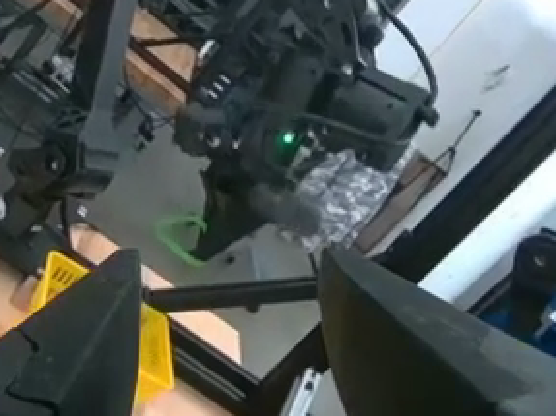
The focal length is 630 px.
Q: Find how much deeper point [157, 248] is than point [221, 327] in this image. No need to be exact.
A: about 205 centimeters
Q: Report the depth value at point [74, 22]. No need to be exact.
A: about 184 centimeters
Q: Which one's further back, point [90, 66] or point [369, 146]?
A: point [90, 66]
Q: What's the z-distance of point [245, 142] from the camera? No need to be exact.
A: about 53 centimeters
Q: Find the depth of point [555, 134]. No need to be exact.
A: about 66 centimeters
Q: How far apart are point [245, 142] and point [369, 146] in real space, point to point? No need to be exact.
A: about 10 centimeters
